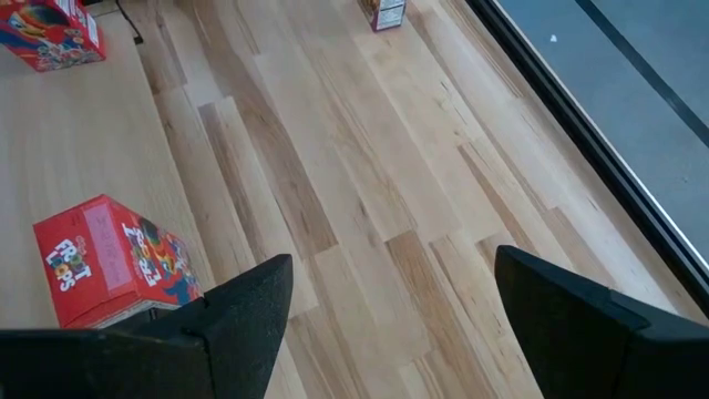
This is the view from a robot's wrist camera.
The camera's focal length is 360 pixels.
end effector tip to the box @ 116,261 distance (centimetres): 18.4
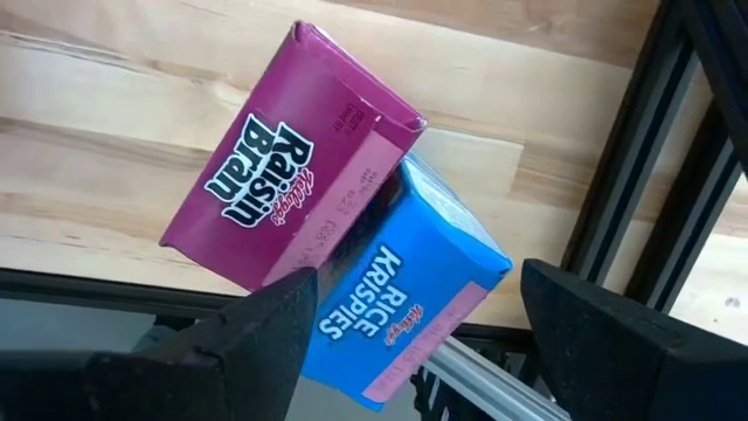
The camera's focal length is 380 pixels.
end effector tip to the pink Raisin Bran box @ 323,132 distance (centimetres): 4.8
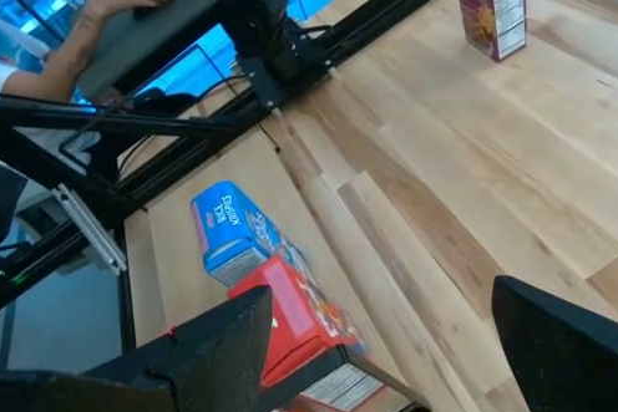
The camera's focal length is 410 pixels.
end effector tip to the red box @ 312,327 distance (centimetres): 12.5
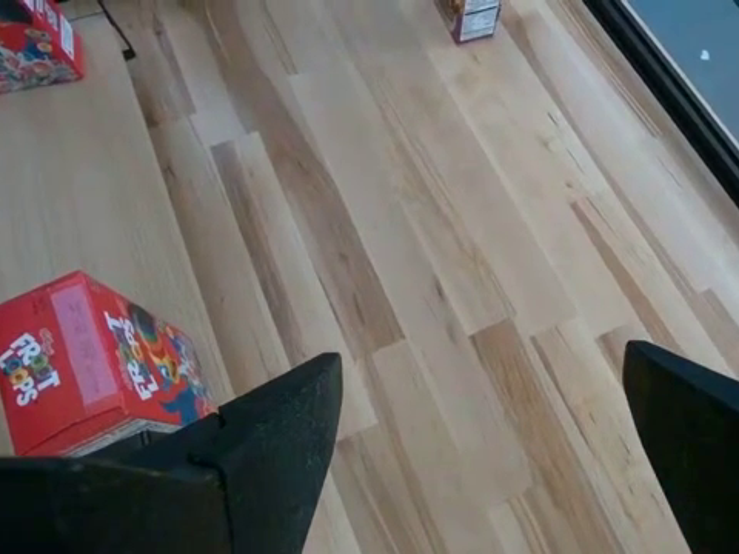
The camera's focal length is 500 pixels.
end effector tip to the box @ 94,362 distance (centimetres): 18.4
